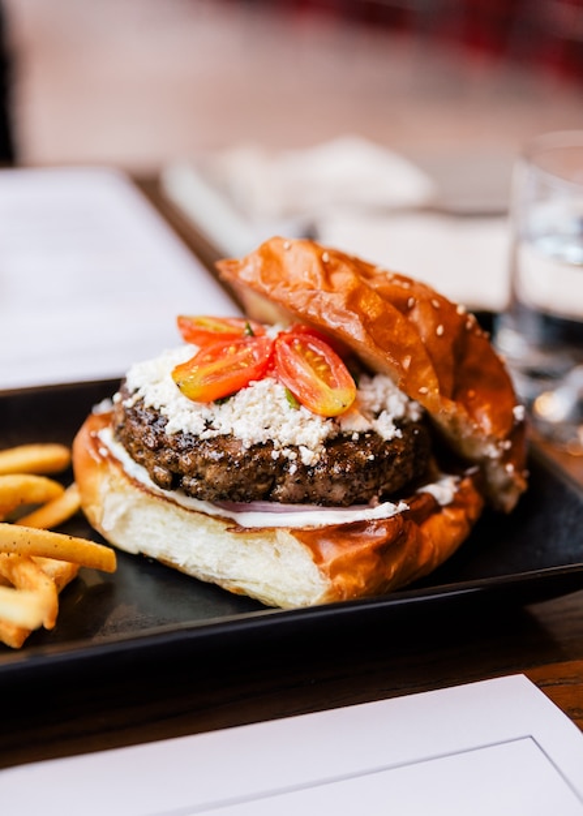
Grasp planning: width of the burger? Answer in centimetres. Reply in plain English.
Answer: It measures about 13.6cm.
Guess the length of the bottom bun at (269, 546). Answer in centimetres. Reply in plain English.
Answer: Somewhere around 10.9cm.
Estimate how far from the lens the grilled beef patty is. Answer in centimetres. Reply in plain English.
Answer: About 42.1cm from the camera.
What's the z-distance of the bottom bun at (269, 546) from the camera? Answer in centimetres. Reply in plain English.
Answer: 42.2cm, roughly.
